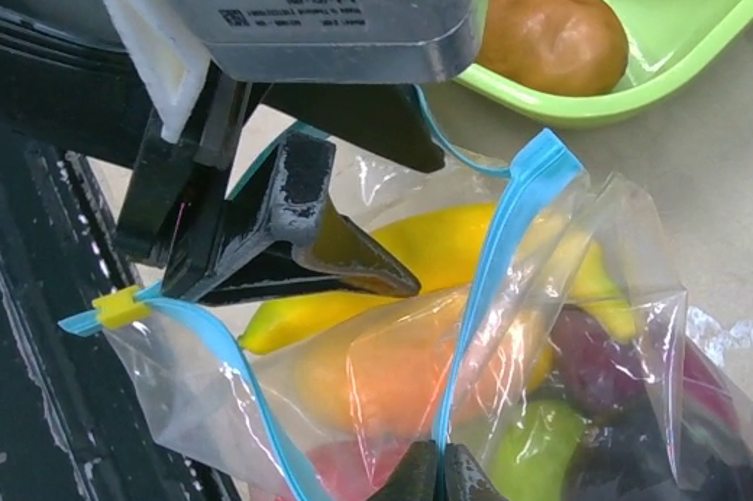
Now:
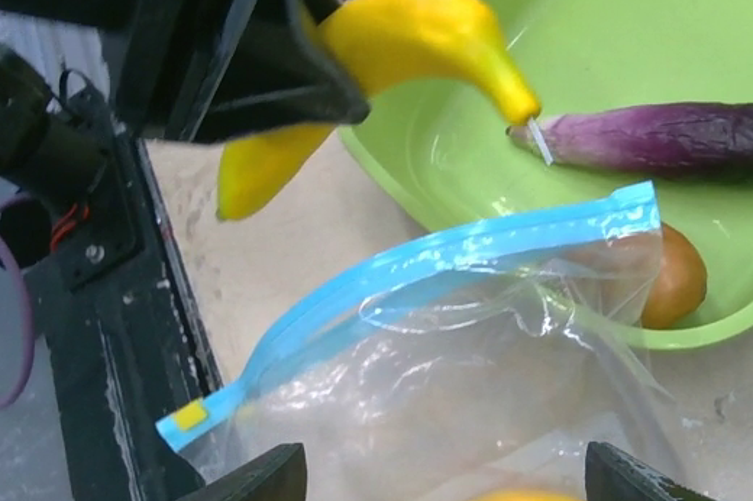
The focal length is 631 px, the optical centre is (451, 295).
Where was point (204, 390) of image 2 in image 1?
[81, 198]
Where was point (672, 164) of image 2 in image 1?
out of view
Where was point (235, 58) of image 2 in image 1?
out of view
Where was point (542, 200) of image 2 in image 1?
out of view
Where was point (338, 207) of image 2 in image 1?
out of view
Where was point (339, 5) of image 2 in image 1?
out of view
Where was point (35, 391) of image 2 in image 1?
out of view
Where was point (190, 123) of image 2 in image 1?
moved
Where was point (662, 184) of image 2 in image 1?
out of view
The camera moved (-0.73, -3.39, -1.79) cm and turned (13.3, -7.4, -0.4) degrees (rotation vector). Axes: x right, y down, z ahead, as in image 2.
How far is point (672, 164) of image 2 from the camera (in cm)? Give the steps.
Same point in image 1: out of view, so can't triangulate
Depth by eye ≈ 33.8 cm
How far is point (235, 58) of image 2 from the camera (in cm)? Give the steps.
Same point in image 1: out of view, so can't triangulate
Depth by eye ≈ 20.0 cm
